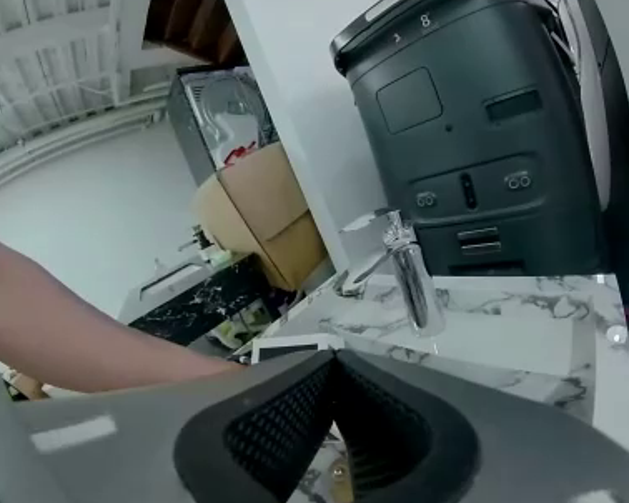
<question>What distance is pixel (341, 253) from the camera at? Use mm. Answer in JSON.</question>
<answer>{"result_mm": 859}</answer>
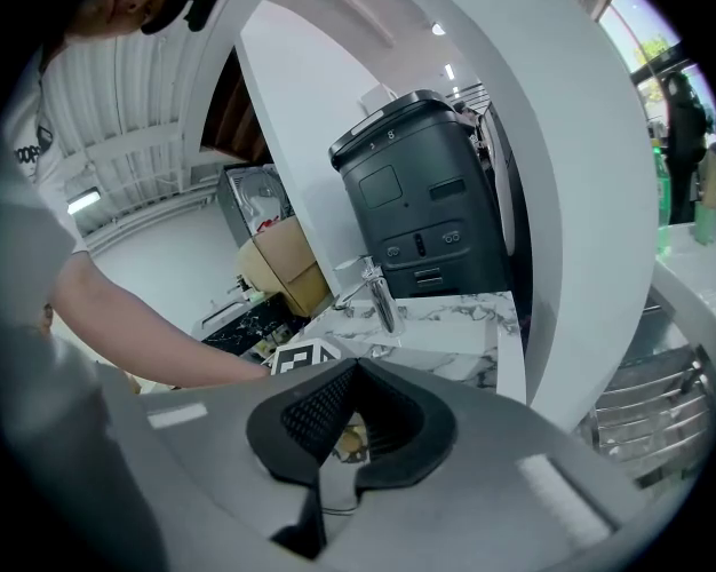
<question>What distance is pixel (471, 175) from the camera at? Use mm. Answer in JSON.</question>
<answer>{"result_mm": 429}</answer>
